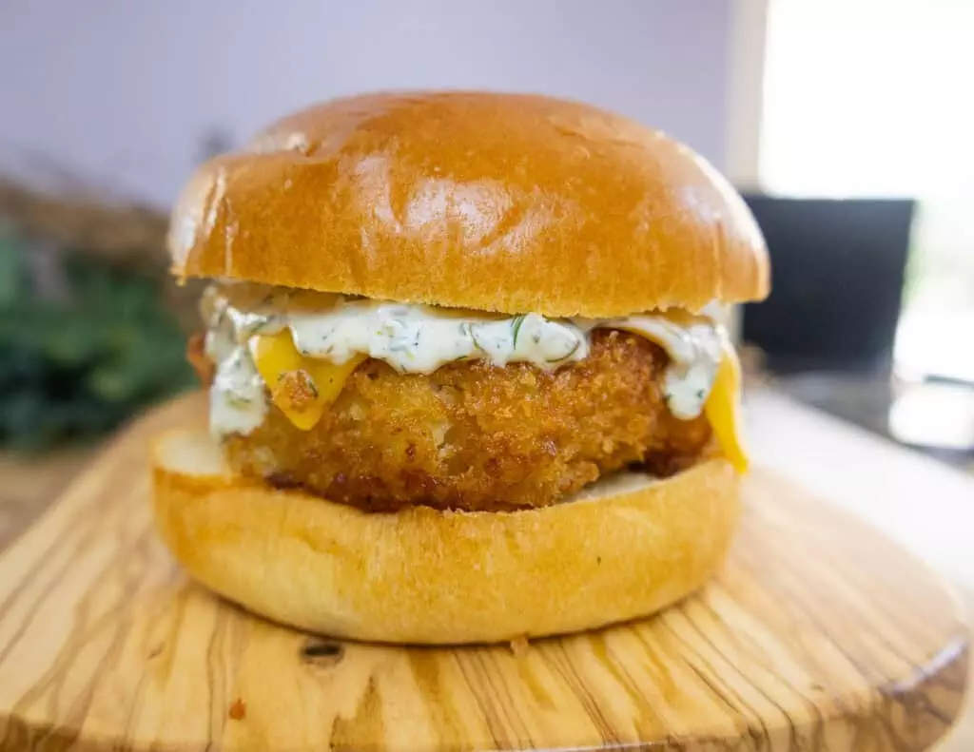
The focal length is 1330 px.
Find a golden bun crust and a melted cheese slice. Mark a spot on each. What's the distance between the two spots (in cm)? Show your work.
Golden bun crust: at (472, 208), depth ≈ 22.7 cm
Melted cheese slice: at (329, 380), depth ≈ 24.3 cm
Difference in the image plane ≈ 3.9 cm
Depth difference = 24.3 − 22.7 = 1.6 cm
Total distance = √(difference in the image plane² + depth difference²) = √(3.9² + 1.6²) = 4.2 cm
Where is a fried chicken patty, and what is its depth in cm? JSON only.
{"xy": [479, 432], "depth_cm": 23.9}
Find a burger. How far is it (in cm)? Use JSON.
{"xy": [459, 369], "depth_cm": 23.8}
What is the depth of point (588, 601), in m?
0.242
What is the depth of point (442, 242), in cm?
22.6
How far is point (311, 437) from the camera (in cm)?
24.8
